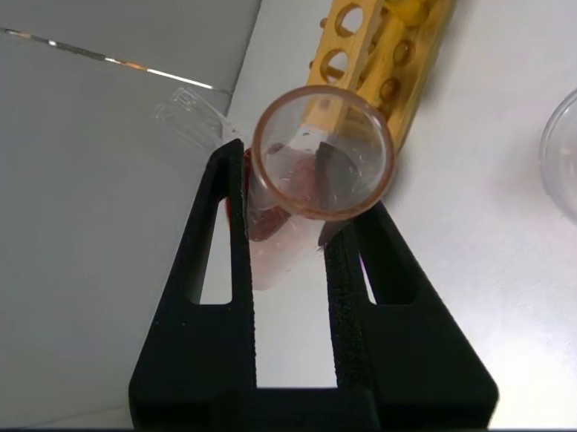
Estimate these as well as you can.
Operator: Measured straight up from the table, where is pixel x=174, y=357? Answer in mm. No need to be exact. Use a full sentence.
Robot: Measured up from the table, pixel x=174, y=357 is at 294mm.
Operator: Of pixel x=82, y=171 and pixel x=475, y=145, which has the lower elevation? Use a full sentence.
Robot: The one that's lower is pixel x=475, y=145.
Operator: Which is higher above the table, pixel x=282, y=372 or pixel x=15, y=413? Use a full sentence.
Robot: Of pixel x=282, y=372 and pixel x=15, y=413, pixel x=15, y=413 is higher.
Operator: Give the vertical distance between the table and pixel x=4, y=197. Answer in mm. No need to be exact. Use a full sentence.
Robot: Relative to the table, the height of pixel x=4, y=197 is 210mm.
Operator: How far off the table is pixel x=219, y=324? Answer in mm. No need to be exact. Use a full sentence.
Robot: Pixel x=219, y=324 is 286mm above the table.
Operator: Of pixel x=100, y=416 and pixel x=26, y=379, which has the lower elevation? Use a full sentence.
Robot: Of pixel x=100, y=416 and pixel x=26, y=379, pixel x=100, y=416 is lower.
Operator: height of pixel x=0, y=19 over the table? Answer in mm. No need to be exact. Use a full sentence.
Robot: Relative to the table, the height of pixel x=0, y=19 is 241mm.
